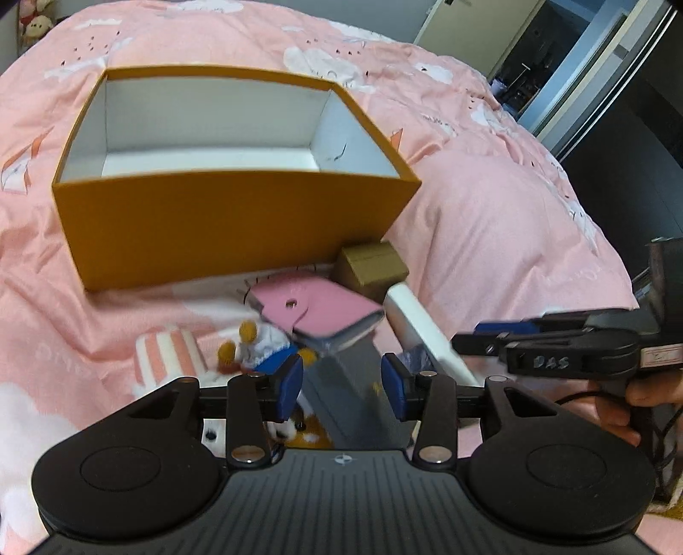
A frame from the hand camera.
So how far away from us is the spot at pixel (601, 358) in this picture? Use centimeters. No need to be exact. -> approximately 13 cm
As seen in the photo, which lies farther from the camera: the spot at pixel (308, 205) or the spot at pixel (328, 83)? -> the spot at pixel (328, 83)
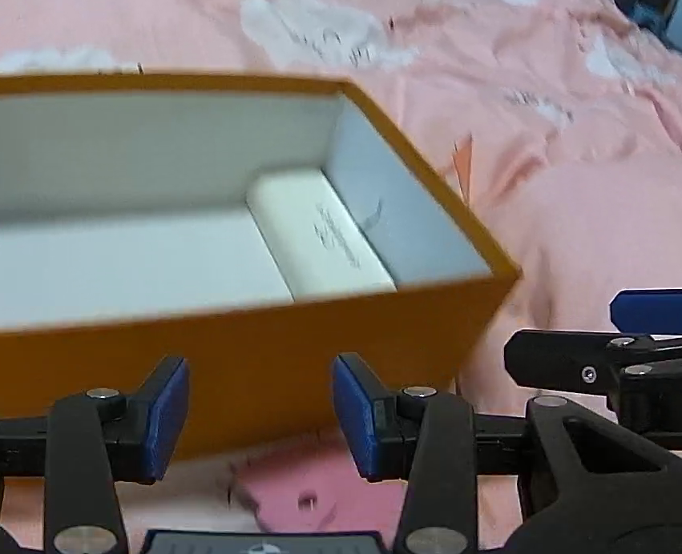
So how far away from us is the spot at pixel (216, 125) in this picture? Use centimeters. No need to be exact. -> approximately 41 cm
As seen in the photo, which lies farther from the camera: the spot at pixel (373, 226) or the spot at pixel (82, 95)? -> the spot at pixel (373, 226)
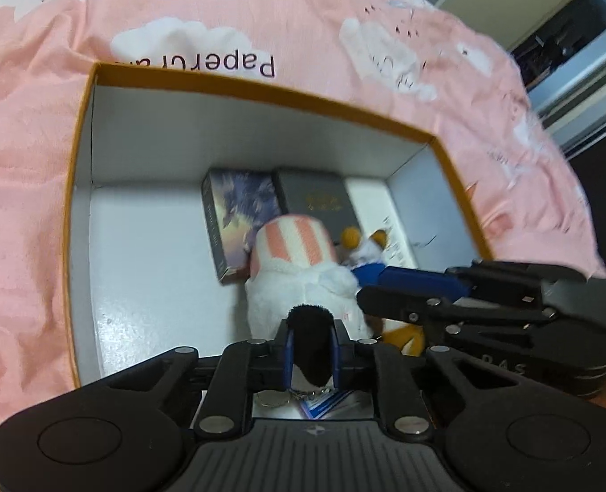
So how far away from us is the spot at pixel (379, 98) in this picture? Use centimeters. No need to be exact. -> approximately 36 cm
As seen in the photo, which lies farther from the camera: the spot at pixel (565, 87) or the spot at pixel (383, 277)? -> the spot at pixel (565, 87)
